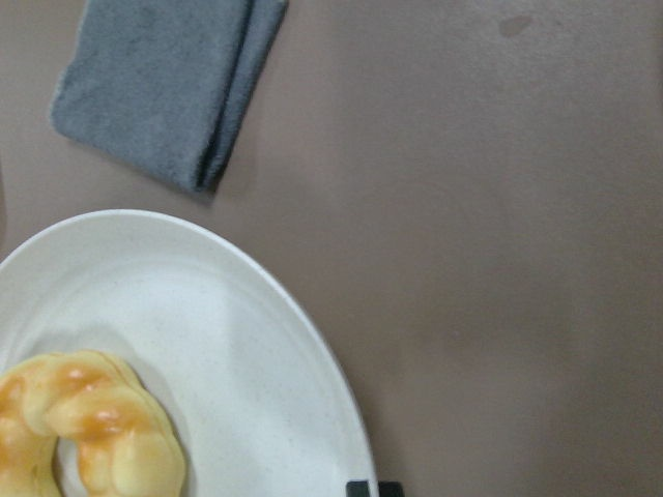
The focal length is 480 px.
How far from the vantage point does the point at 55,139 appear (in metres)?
0.306

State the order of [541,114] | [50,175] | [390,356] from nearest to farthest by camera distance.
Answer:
[541,114] < [390,356] < [50,175]

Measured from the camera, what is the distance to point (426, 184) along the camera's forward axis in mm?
219

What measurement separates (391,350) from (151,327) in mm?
109

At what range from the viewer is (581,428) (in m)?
0.194

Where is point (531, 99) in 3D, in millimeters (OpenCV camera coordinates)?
(84, -62, 203)

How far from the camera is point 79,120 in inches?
11.41

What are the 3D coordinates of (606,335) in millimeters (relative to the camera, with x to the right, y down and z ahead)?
(109, 36, 191)

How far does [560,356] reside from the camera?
0.197 metres

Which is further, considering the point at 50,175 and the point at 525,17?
the point at 50,175

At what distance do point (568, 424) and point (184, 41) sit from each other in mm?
262

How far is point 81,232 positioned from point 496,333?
7.16 inches

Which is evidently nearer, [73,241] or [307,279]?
[73,241]

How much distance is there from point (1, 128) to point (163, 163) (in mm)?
150

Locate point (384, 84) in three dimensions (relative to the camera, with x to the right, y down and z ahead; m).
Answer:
(0.025, -0.077, 0.227)

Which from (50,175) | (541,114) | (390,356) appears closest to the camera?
(541,114)

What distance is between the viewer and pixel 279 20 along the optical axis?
0.245 metres

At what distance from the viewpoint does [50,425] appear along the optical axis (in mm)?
196

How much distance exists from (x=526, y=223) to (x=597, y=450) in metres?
0.096

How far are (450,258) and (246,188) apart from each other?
11.1cm

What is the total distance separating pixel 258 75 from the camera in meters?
0.251

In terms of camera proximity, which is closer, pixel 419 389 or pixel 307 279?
pixel 419 389

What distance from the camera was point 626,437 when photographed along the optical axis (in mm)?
188
